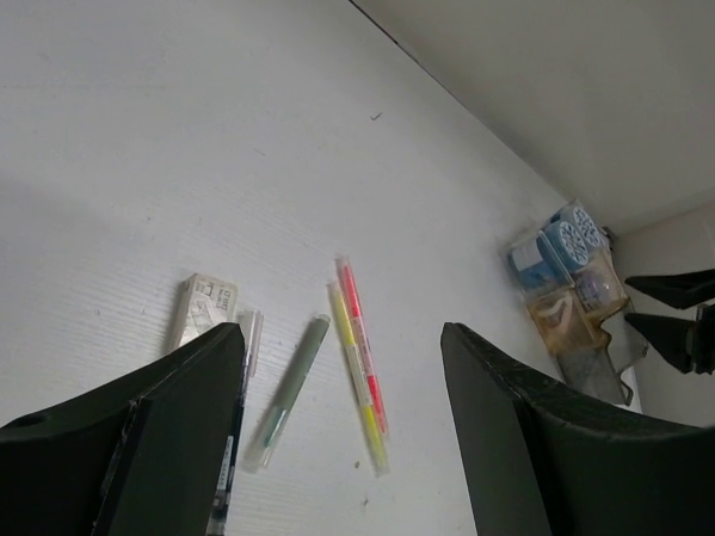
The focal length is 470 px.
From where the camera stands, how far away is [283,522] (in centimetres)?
28.6

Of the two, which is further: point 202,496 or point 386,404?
point 386,404

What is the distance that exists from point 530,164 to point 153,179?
1.995 ft

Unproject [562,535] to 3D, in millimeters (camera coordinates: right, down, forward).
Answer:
(30, 39, 66)

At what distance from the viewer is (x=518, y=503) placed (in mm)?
77

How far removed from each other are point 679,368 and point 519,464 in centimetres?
50.0

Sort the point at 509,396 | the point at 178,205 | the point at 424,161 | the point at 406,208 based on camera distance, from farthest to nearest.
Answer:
1. the point at 424,161
2. the point at 406,208
3. the point at 178,205
4. the point at 509,396

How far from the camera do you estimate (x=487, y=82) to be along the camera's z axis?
64.2 cm

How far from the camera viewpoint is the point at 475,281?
522mm

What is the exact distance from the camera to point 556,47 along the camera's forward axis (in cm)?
58.4

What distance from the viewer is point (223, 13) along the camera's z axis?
15.70 inches

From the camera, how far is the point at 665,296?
458mm

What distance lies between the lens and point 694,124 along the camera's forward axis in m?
0.665

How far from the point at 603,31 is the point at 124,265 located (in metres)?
0.590

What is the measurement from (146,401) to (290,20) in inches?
18.01

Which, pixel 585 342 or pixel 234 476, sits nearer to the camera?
pixel 234 476

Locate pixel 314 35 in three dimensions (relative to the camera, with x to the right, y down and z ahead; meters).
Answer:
(-0.043, -0.234, 0.474)

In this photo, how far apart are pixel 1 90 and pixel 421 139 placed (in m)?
0.397

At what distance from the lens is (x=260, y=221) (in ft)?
1.156

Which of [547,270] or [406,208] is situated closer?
[406,208]

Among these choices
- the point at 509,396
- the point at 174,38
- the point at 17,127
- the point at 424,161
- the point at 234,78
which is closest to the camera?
the point at 509,396

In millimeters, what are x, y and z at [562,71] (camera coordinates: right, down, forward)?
(269, -258, 613)

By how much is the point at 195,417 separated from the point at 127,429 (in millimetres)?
30
